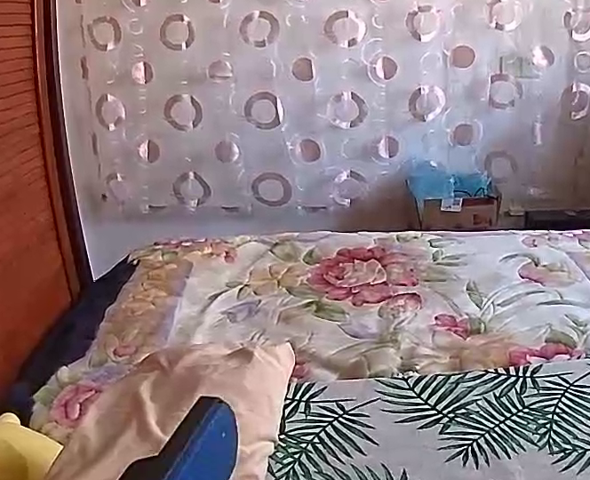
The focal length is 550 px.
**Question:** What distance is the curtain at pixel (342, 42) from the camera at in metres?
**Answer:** 1.90 metres

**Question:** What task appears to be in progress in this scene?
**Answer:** Handling fabric on a bed

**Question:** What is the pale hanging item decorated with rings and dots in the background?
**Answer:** A curtain

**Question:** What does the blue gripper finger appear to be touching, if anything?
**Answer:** The blue gripper finger appears to be against a peach-coloured piece of fabric.

